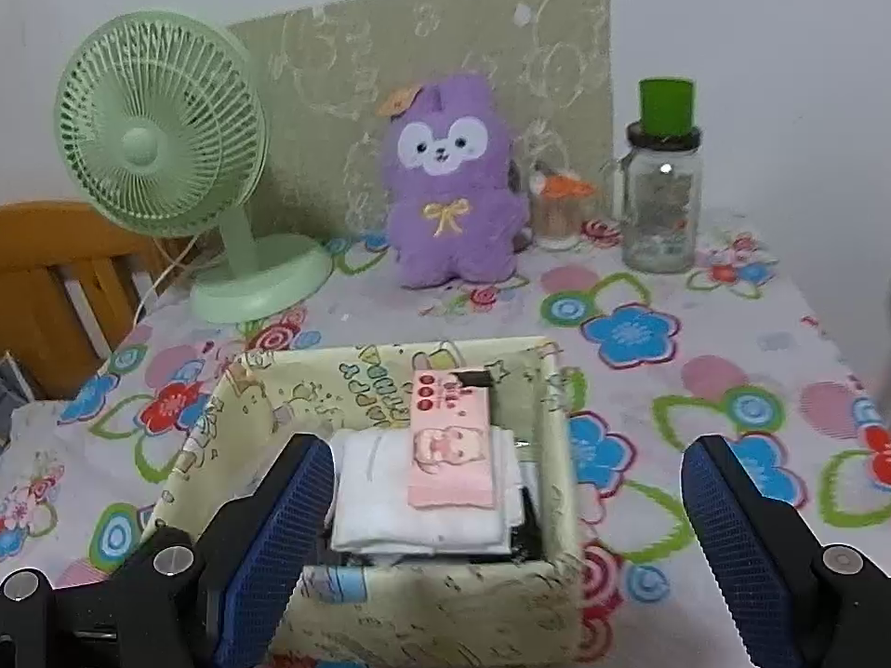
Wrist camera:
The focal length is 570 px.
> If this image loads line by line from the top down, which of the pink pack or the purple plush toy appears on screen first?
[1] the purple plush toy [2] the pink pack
[1]
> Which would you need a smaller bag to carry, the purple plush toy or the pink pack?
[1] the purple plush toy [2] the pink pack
[2]
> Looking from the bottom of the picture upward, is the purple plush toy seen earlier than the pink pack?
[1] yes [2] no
[2]
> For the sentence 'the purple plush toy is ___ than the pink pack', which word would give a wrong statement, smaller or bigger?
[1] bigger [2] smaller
[2]
